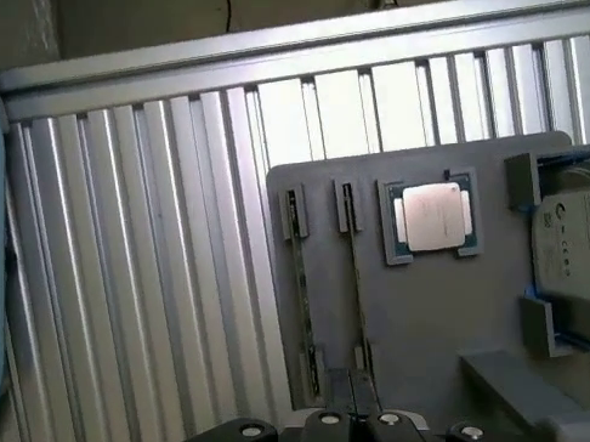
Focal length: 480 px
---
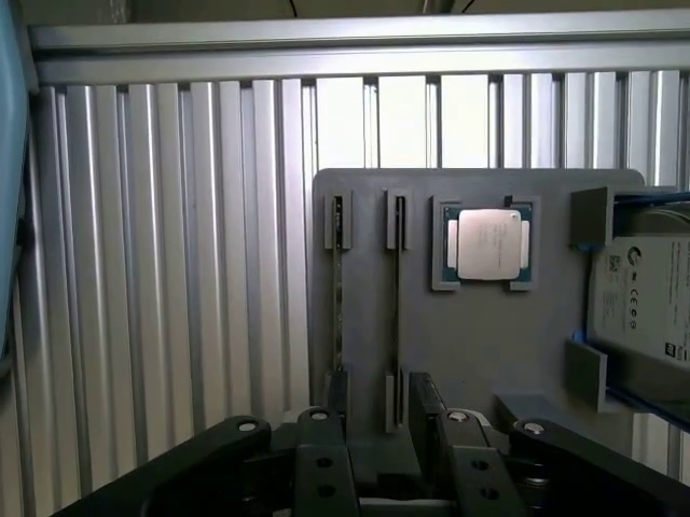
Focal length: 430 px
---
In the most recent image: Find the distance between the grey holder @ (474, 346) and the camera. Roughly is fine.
About 0.27 meters.
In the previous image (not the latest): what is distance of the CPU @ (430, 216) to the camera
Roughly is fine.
About 0.31 meters.
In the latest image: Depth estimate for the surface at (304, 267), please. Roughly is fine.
About 0.28 meters.
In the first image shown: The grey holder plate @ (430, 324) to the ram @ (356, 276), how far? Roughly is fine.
About 0.06 meters.
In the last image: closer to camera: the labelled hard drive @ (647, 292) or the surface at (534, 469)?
The surface at (534, 469).
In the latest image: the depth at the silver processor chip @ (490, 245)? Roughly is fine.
About 0.25 meters.
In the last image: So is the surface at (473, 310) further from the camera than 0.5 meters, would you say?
No.
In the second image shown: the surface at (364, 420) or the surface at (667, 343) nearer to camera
The surface at (667, 343).
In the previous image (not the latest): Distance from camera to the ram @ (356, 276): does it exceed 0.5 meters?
No.
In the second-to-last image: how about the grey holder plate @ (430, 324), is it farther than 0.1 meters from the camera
Yes.
